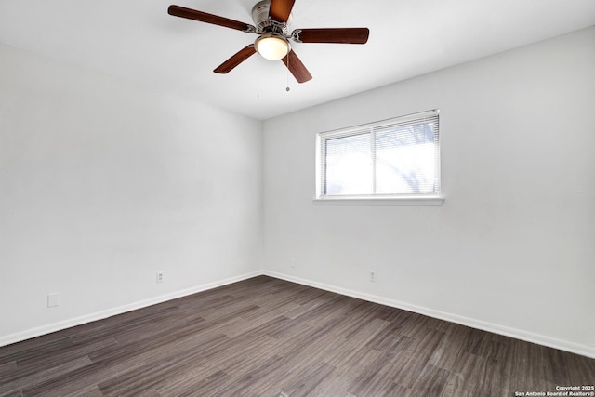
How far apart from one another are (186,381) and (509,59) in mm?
3715

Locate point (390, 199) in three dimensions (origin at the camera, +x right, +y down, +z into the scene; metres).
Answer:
(1.08, 0.01, 3.13)

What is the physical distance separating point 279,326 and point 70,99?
305 cm

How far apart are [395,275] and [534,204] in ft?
4.80

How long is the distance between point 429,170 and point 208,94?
283 centimetres

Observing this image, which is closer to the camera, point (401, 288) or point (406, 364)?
point (406, 364)

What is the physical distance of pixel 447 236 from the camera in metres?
2.75

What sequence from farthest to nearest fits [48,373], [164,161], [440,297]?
[164,161] > [440,297] > [48,373]

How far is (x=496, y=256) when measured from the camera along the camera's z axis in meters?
2.48

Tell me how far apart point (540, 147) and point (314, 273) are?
9.37 feet

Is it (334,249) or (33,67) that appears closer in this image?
(33,67)

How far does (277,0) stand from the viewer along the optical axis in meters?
1.49

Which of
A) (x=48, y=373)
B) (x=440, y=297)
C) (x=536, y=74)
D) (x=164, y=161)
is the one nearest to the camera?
(x=48, y=373)

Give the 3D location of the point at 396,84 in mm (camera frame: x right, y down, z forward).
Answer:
(1146, -1324, 3127)

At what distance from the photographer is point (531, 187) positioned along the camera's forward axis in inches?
92.1

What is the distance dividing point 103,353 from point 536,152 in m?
3.98

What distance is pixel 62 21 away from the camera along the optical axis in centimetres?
207

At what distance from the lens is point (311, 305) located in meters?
3.18

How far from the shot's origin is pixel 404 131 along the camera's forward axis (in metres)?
3.15

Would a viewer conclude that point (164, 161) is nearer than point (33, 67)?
No

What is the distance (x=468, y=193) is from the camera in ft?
8.68

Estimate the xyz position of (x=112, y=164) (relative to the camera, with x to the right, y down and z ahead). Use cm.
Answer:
(-200, -37, 292)

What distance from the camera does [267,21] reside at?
72.0 inches
